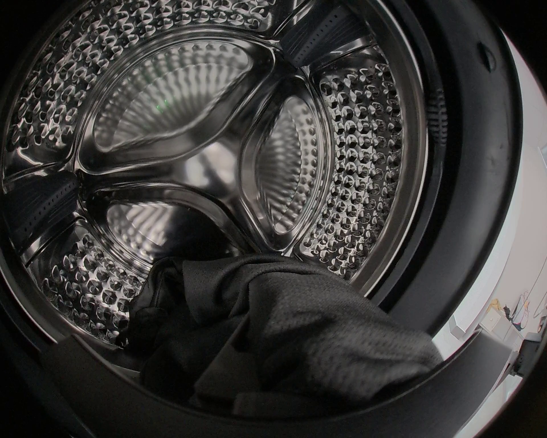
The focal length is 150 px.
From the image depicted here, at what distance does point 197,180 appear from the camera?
20.6 centimetres

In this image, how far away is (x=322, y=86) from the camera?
0.682 feet

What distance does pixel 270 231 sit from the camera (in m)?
0.31

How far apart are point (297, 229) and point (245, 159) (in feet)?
0.65

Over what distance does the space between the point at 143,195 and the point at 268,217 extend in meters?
0.23

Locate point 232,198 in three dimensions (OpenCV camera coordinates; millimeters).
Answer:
(-66, -34, 239)

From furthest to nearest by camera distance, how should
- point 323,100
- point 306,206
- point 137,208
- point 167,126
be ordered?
point 306,206 > point 323,100 > point 137,208 > point 167,126

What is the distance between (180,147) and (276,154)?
161 mm

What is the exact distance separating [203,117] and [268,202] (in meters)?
0.18

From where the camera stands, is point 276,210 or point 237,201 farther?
point 276,210

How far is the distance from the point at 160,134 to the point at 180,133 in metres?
0.03

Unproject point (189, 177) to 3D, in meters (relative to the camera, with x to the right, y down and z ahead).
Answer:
(-0.125, -0.062, 0.200)

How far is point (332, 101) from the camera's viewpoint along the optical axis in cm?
21.2

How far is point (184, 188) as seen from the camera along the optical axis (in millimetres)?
203

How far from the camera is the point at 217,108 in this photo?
0.586ft

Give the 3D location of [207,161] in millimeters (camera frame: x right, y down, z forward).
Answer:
(-97, -85, 201)

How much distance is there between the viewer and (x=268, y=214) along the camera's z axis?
0.29 m

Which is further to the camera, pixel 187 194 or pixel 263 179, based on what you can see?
pixel 263 179

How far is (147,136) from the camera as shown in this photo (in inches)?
6.12

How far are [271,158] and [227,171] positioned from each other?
0.279ft

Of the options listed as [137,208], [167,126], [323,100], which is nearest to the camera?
[167,126]

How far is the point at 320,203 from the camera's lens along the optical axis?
31.5 cm
